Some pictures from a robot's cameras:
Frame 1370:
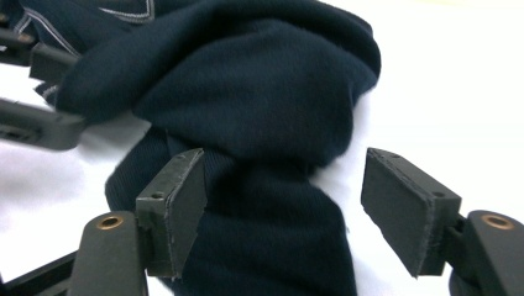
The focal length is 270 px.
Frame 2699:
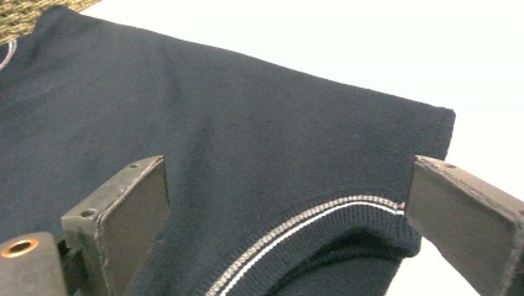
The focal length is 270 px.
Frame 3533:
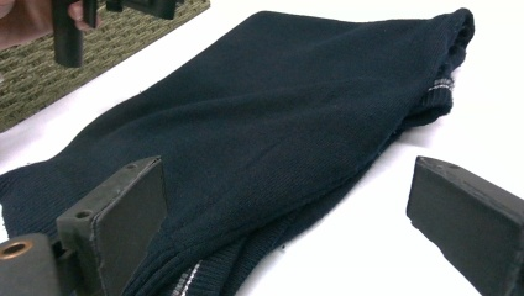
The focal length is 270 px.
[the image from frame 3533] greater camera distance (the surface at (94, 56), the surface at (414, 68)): the surface at (94, 56)
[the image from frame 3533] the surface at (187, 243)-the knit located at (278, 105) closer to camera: the surface at (187, 243)
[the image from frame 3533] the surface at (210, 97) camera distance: 24.9 cm
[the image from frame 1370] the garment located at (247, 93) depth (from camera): 14.7 cm
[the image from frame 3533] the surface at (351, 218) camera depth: 15.3 cm
